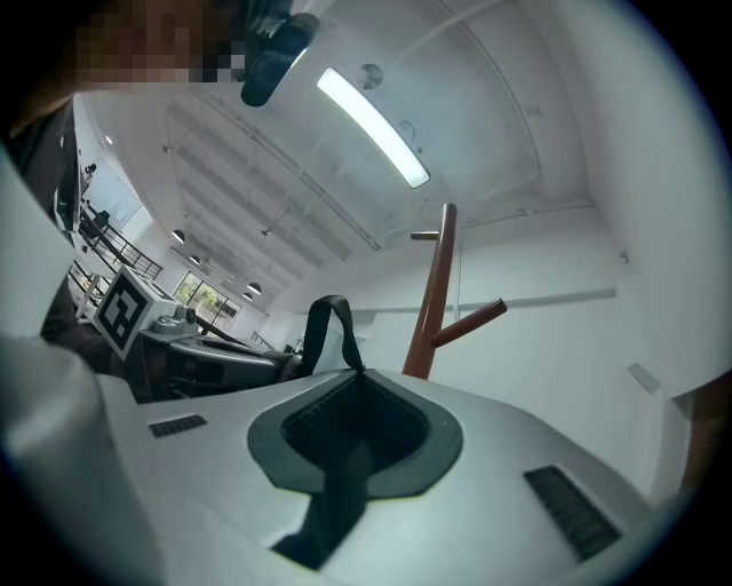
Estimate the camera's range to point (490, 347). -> Roughly 3 ft.
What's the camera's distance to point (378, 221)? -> Roughly 9 ft.
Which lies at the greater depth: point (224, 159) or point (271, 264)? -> Point (271, 264).
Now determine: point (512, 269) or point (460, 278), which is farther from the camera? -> Point (460, 278).
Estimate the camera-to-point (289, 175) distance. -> Roughly 8 ft.
